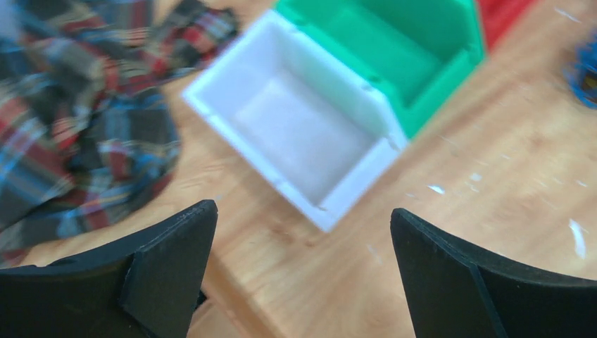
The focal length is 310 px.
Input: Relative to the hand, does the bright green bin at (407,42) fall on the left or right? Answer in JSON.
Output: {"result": "right"}
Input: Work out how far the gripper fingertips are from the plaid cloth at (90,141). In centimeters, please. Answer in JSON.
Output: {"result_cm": 30.3}
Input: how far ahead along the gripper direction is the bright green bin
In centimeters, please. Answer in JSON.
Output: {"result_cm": 25.9}
